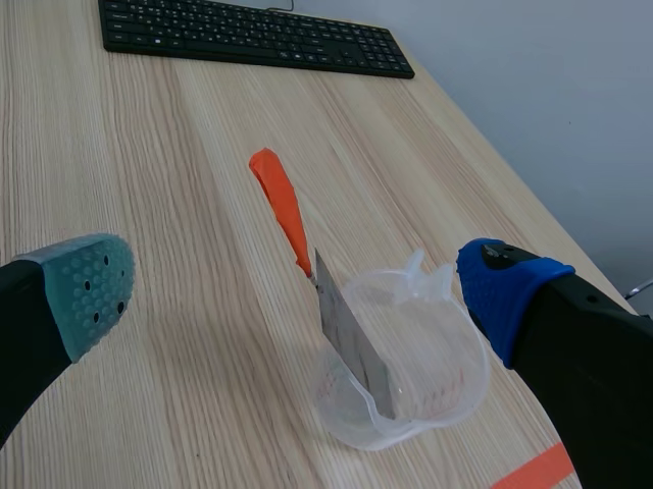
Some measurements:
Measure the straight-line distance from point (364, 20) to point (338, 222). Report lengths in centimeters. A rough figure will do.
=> 49 centimeters
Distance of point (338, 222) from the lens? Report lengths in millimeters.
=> 374 millimeters
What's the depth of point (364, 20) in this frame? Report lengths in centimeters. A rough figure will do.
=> 69 centimeters
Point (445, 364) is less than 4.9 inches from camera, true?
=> No
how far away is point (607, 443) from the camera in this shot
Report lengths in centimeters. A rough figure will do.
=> 7 centimeters
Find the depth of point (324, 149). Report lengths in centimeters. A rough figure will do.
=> 44 centimeters
